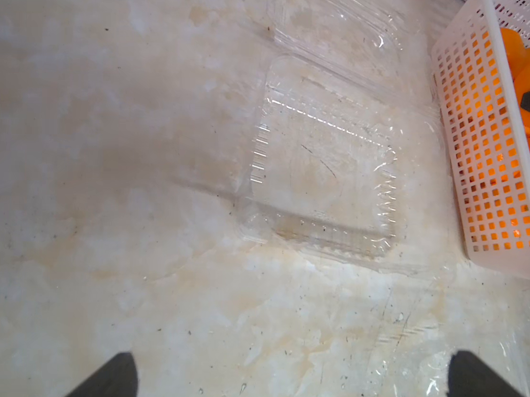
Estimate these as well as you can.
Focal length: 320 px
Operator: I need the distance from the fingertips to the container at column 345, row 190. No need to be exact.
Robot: 0.24 m.
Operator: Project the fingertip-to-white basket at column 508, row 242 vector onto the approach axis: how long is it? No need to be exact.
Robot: 0.20 m.
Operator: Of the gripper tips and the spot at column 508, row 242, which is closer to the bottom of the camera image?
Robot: The gripper tips.
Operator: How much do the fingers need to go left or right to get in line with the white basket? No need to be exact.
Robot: Right 0.22 m.
